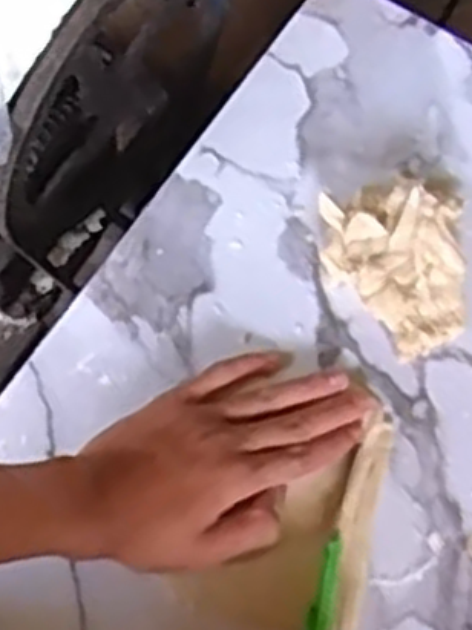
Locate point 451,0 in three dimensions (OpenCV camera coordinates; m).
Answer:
(0.249, -0.361, 1.175)

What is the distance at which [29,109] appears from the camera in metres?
0.580

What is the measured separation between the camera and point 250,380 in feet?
2.064

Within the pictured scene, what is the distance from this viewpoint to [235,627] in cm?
58.7

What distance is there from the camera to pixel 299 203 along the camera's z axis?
683mm

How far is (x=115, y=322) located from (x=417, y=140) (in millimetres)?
236

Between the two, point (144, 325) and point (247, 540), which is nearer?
point (247, 540)

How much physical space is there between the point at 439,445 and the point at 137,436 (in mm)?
178

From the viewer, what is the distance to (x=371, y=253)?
2.103 feet

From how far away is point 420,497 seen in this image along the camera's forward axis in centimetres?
63.0

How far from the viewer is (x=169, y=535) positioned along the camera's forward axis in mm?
585

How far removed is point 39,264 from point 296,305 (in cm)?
29.2

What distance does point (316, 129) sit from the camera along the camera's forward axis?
27.52 inches

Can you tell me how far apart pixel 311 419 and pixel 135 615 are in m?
0.145

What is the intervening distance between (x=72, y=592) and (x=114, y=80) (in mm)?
320

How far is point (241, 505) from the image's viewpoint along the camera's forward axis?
594 mm

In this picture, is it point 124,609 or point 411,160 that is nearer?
point 124,609

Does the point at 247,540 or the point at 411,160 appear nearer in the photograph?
the point at 247,540

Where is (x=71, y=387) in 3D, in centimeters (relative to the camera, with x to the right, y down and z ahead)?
(-10.0, 4.3, 63.8)

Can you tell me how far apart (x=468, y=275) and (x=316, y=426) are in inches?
5.67

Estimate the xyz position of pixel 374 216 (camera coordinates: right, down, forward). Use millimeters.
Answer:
(85, -60, 640)
